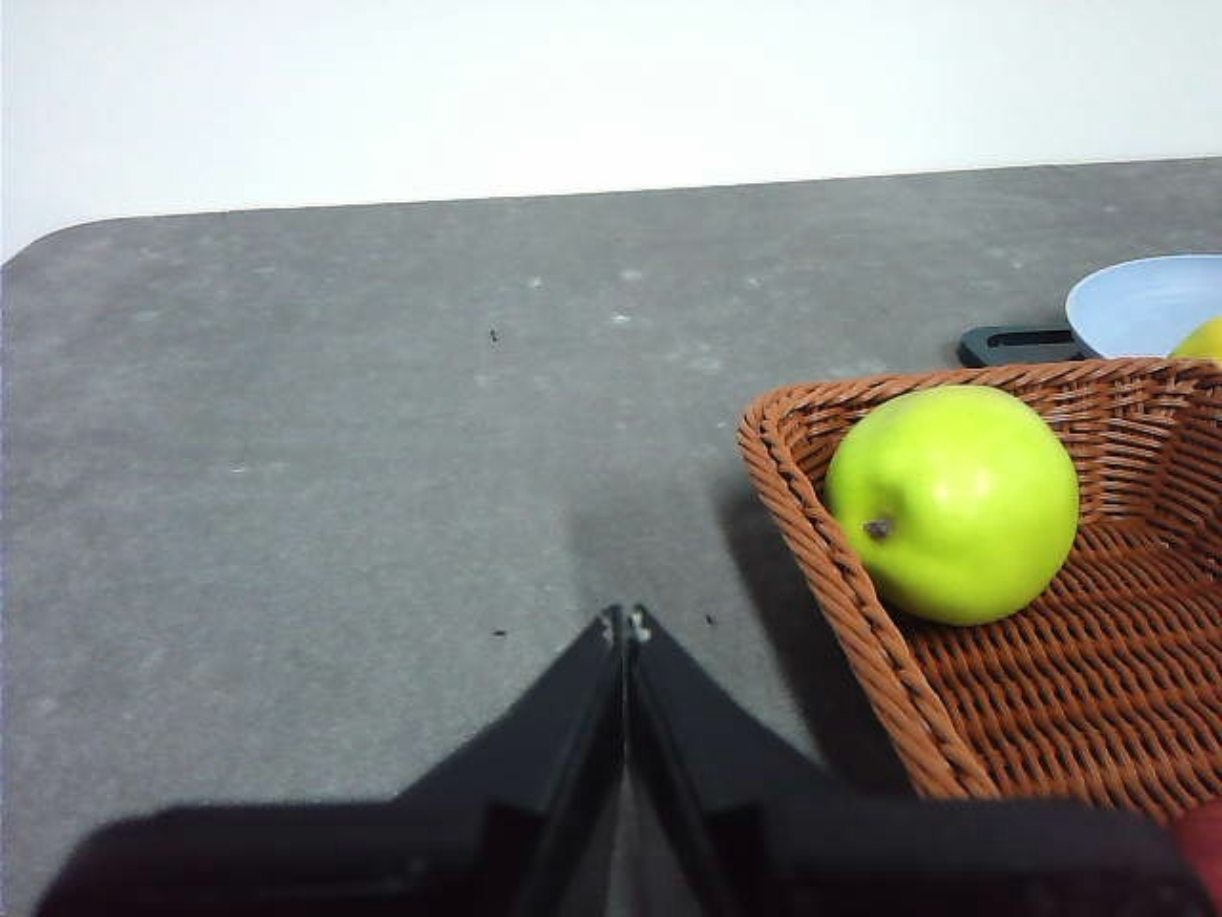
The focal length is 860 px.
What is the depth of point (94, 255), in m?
0.621
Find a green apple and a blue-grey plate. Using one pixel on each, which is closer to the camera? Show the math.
Green apple: at (951, 482), depth ≈ 24.1 cm
Blue-grey plate: at (1135, 306), depth ≈ 48.5 cm
Comparison: 24.1 < 48.5
Closer to the camera: green apple
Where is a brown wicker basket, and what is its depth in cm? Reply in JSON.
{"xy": [1083, 696], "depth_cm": 25.7}
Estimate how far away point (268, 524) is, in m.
0.352
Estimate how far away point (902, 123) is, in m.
0.744
